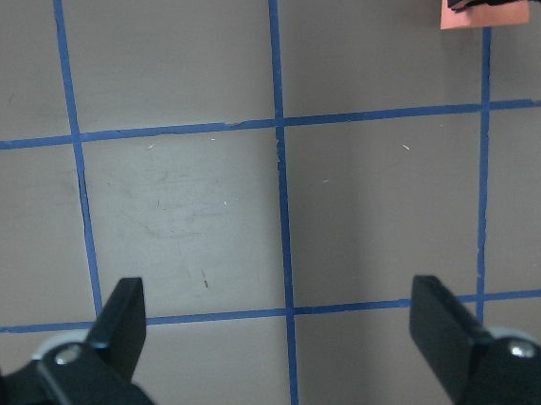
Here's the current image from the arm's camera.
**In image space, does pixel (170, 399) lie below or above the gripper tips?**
Below

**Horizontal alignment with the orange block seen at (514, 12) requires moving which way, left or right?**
Right

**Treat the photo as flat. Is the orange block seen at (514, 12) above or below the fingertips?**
Above

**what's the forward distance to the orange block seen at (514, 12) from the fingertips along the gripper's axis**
0.317 m

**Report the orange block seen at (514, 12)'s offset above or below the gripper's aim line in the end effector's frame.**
Up by 0.140 m

